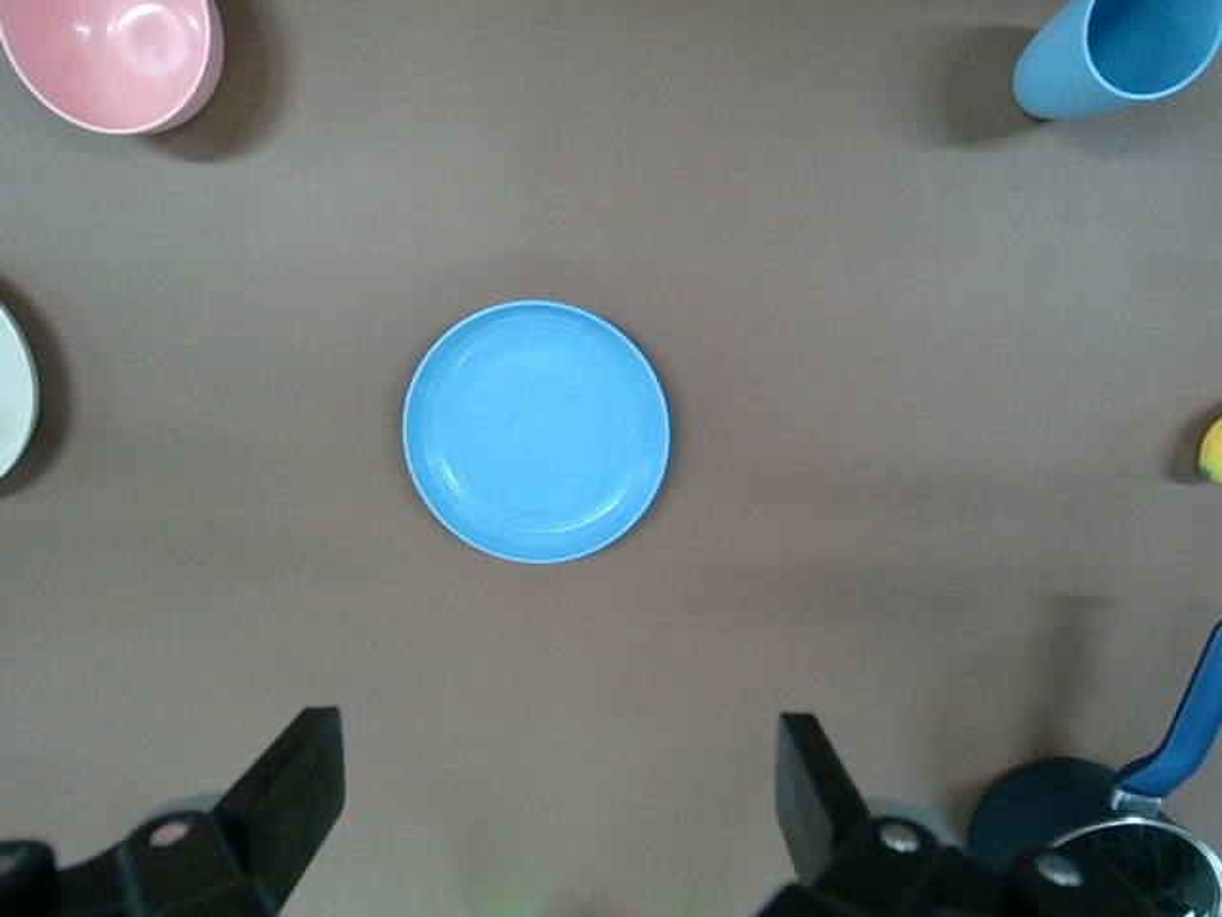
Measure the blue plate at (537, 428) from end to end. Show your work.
Real size: about 20.2 cm
Edge pixels: (401, 431), (671, 431)
Size in pixels = 671 - 401 = 270 px
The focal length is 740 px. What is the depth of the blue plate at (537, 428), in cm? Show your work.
Depth = focal length * real size / size in pixels = 740 * 20.2 / 270 = 55.4 cm
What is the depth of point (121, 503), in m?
0.590
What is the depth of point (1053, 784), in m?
0.591
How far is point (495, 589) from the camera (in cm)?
59.8
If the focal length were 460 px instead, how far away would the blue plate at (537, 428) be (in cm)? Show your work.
Depth = focal length * real size / size in pixels = 460 * 20.2 / 270 = 34.4 cm
